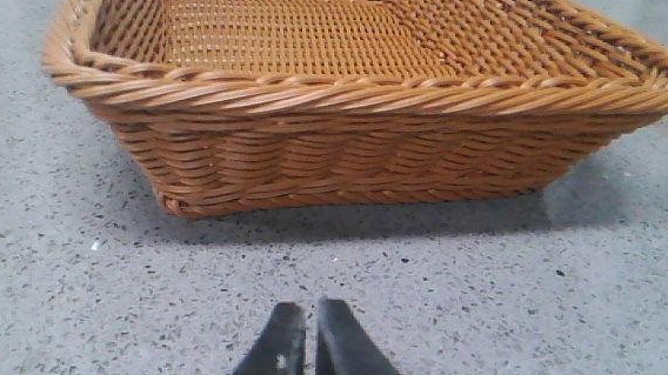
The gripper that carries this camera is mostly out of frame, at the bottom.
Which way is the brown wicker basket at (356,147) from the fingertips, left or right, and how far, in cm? right by 1.9
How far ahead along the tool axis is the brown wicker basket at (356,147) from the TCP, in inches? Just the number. 4.1
